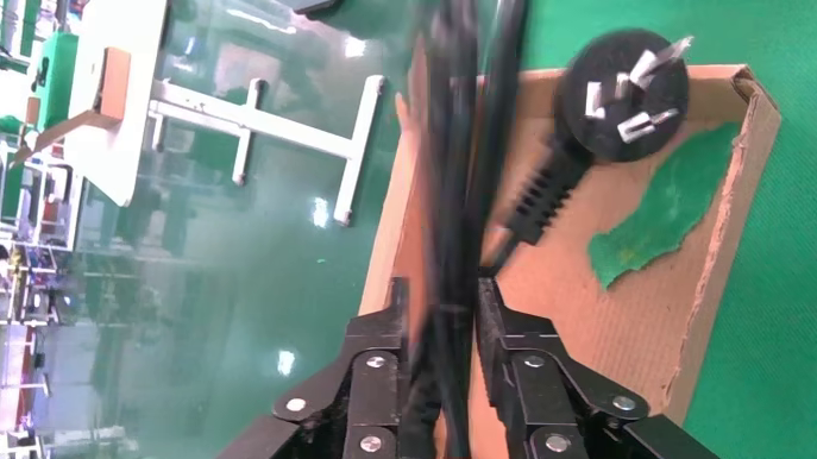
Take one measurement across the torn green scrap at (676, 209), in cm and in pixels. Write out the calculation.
Physical size: about 3.0 cm
Endpoints: (650, 185), (694, 226)
Size in the image = sqrt((694 - 650)^2 + (226 - 185)^2) = 60 px
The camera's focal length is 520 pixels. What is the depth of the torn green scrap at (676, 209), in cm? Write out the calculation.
Distance from the camera = focal length * physical size / size in the image = 520 * 3.0 / 60 = 26.0 cm
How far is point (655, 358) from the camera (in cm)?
25.9
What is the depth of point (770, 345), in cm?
22.6
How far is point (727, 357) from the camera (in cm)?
23.8
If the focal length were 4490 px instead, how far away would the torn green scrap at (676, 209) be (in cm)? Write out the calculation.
Distance from the camera = focal length * physical size / size in the image = 4490 * 3.0 / 60 = 224.5 cm
